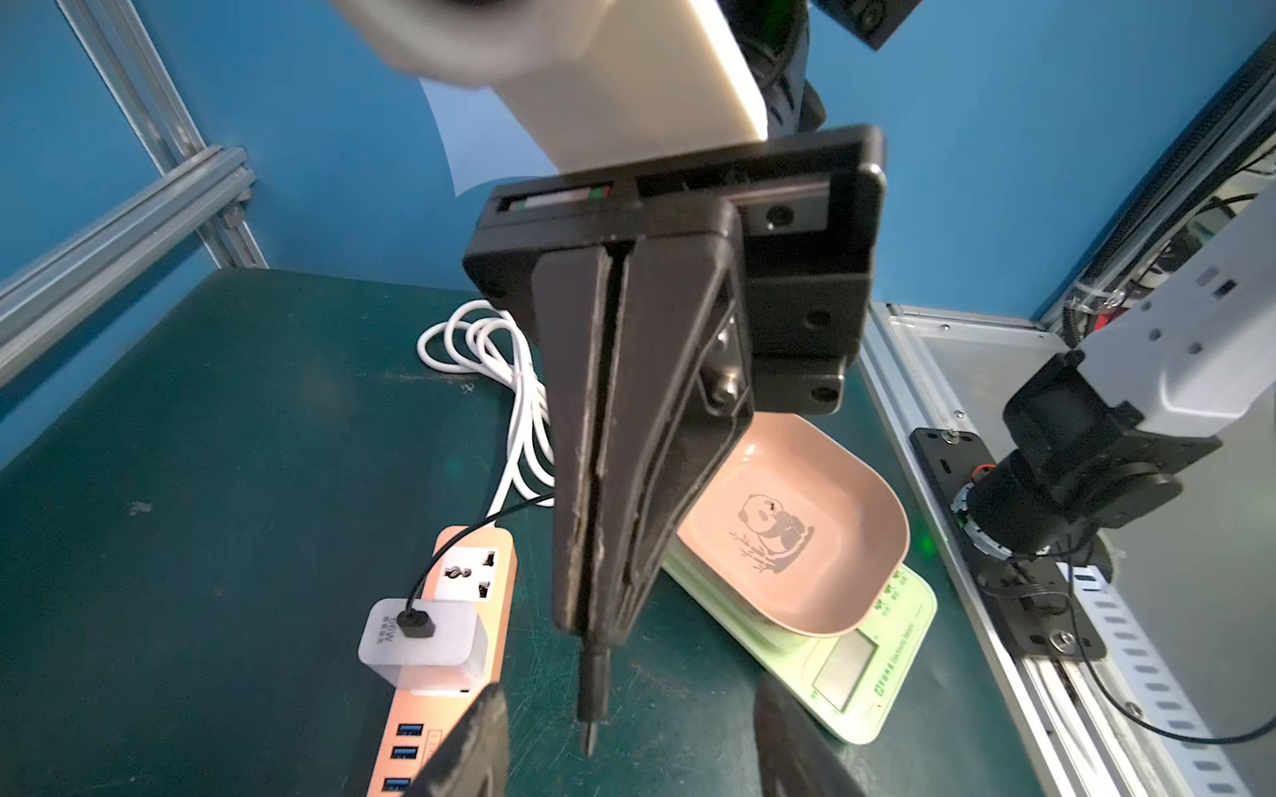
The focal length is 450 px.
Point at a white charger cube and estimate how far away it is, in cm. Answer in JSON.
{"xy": [436, 662], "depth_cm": 19.9}
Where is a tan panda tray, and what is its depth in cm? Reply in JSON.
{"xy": [795, 524], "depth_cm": 31.3}
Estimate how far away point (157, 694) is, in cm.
24.6
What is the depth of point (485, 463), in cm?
35.7
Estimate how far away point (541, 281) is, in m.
0.106
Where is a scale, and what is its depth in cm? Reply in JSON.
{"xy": [844, 673], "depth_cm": 27.3}
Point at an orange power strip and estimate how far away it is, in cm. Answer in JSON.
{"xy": [423, 718], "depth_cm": 22.8}
